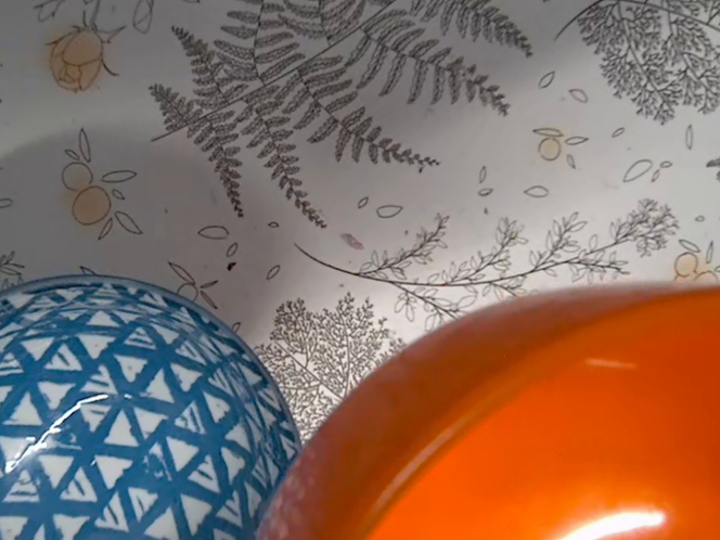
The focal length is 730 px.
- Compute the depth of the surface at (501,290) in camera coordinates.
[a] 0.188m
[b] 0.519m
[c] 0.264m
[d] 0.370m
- [c] 0.264m
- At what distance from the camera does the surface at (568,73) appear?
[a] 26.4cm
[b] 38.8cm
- [a] 26.4cm
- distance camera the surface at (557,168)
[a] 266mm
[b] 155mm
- [a] 266mm
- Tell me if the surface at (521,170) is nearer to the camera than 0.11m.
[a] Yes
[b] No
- [b] No
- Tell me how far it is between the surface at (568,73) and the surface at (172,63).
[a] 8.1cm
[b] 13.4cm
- [b] 13.4cm
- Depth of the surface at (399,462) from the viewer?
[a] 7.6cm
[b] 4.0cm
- [a] 7.6cm
